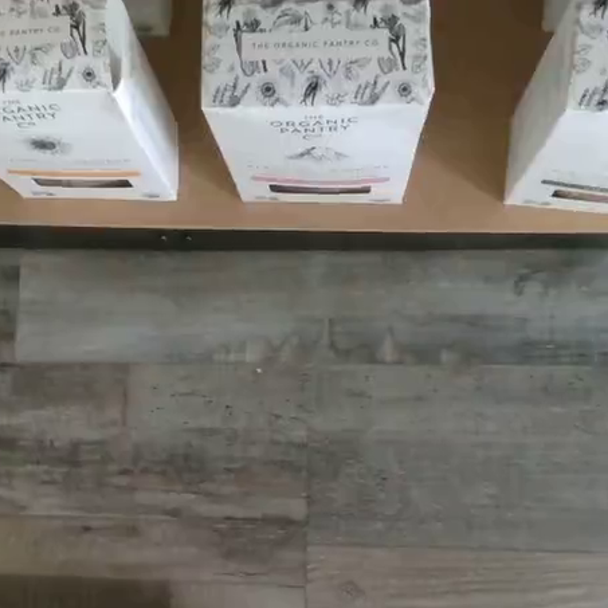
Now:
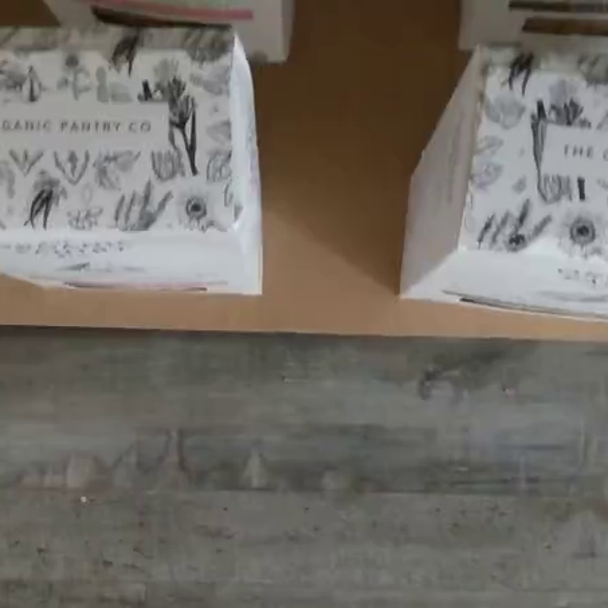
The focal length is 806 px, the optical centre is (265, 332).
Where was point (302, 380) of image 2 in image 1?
[423, 282]
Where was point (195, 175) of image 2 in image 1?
[404, 70]
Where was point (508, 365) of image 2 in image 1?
[583, 269]
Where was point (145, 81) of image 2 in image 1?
[374, 16]
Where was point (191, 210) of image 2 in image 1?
[401, 90]
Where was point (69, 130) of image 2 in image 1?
[328, 46]
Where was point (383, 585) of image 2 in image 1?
[488, 433]
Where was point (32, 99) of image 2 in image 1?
[306, 30]
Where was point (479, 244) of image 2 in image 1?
[580, 106]
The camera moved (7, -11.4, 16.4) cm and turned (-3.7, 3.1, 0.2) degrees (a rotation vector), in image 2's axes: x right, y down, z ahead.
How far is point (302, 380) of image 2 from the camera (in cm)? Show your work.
In image 1: (423, 282)
Lens distortion: small
Corrected for the turn = (423, 282) rotated by (3.7, -3.1, -0.2) degrees = (379, 230)
Disparity in y = 230 - 380 = -150 px
Pixels from centre = 230 - 332 = -102 px
Depth = (focal length * move down - pixels from centre * move ahead) / disparity = (806 * (-11.4) - (-102) * 16.4) / (-150) = (-9188.4 - (-1672.8)) / (-150) = -7515.6 / (-150) = 50.1 cm
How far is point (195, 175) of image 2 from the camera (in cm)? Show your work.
In image 1: (404, 70)
Lens distortion: small
Corrected for the turn = (404, 70) rotated by (3.7, -3.1, -0.2) degrees = (361, 13)
Disparity in x = 361 - 195 = 166 px
Pixels from centre = 361 - 265 = 96 px
Depth = (focal length * move right - pixels from centre * move ahead) / disparity = (806 * 7 - 96 * 16.4) / 166 = (5642 - 1574.4) / 166 = 4067.6 / 166 = 24.5 cm
